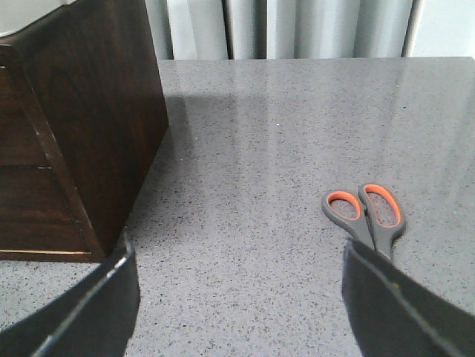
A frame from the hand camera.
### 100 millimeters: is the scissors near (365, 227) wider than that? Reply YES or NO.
NO.

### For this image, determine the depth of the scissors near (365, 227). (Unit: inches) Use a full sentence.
In camera coordinates, the scissors near (365, 227) has a depth of 13.7 inches.

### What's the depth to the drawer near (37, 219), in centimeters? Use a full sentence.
In this image, the depth of the drawer near (37, 219) is roughly 31.0 centimeters.

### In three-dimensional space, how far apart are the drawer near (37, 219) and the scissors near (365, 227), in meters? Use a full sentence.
The distance separating the drawer near (37, 219) and the scissors near (365, 227) is roughly 0.293 meters.

